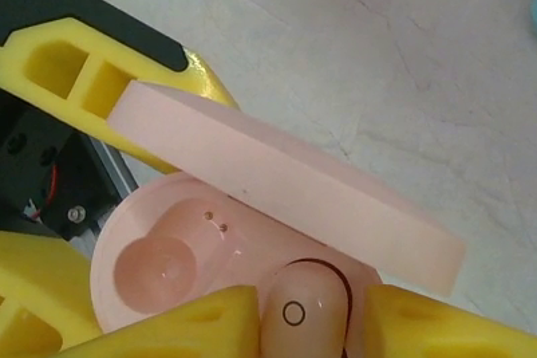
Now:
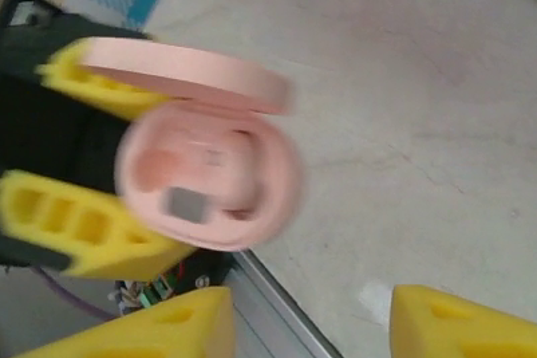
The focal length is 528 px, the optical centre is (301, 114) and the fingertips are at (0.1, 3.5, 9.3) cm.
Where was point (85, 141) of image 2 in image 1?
[4, 140]
